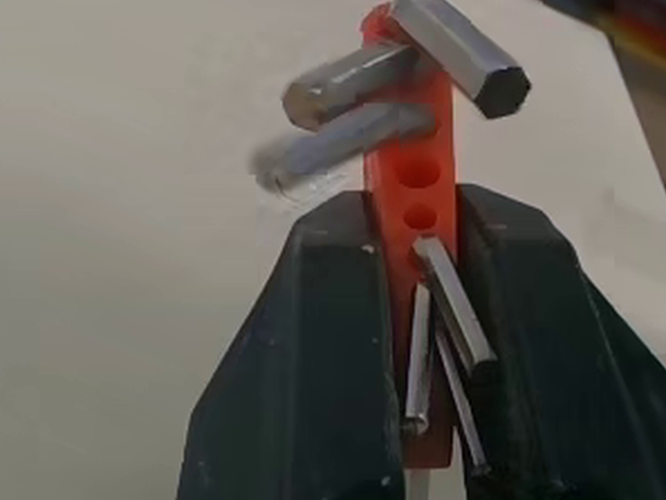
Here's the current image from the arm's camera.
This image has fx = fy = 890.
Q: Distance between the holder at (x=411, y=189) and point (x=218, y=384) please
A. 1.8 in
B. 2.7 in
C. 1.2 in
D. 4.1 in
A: C
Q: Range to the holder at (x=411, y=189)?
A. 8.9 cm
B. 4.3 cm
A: A
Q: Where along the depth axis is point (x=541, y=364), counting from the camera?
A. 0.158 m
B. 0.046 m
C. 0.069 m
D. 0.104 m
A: C
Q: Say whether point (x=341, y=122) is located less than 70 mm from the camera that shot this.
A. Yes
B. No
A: B
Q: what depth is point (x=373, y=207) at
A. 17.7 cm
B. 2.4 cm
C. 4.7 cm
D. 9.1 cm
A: D
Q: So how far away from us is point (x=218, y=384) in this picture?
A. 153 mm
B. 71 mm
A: B
